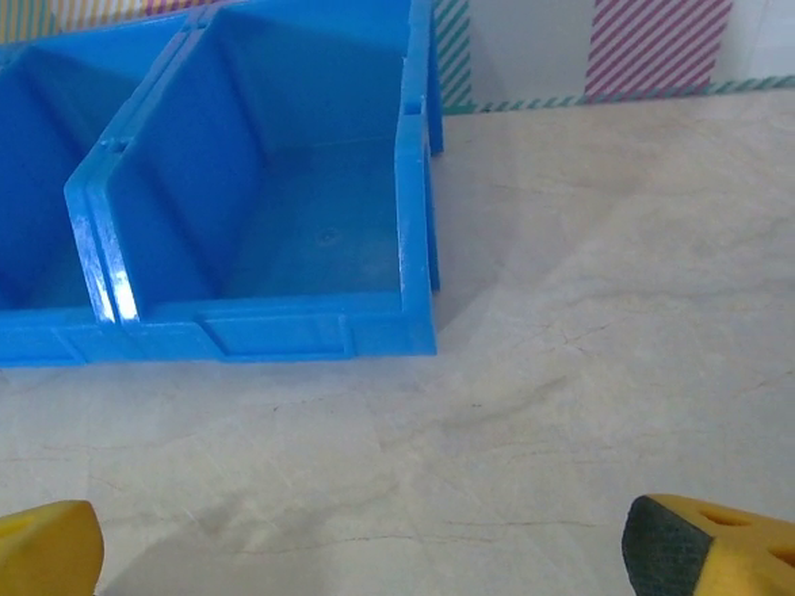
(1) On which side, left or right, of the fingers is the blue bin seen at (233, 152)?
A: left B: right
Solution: A: left
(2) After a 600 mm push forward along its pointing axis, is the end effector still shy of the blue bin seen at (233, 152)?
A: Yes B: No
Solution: B: No
